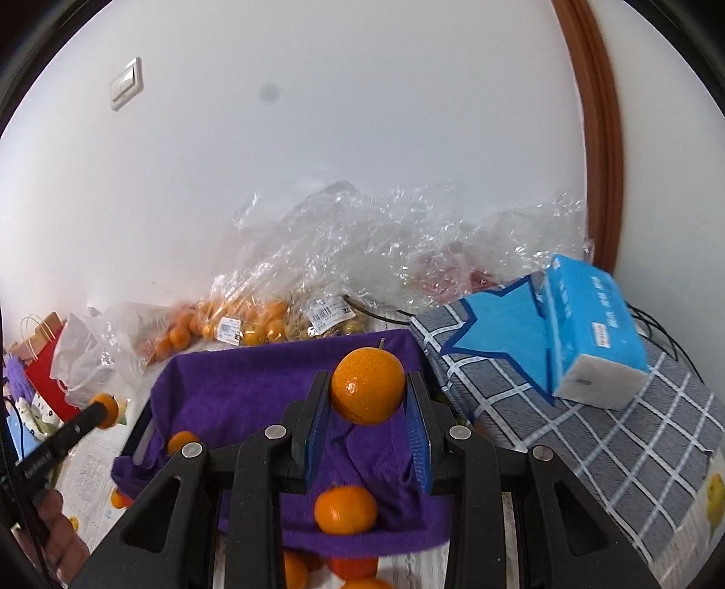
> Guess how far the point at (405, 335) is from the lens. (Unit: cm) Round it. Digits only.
28
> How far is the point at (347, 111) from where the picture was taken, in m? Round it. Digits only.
0.32
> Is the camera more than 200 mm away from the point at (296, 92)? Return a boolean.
True
